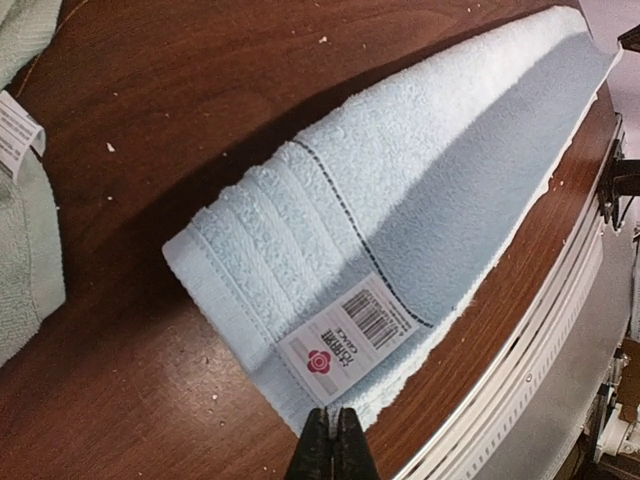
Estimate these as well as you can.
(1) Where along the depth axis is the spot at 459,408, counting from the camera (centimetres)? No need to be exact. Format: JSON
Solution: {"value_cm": 26}
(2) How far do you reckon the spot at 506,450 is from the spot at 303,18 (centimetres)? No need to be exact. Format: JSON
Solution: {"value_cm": 47}
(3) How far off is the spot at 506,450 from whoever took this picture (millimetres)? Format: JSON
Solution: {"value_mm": 324}
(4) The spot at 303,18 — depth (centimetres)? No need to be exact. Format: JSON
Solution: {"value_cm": 15}
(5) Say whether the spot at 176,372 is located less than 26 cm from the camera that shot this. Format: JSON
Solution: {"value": true}
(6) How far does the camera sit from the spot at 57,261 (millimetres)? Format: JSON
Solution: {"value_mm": 104}
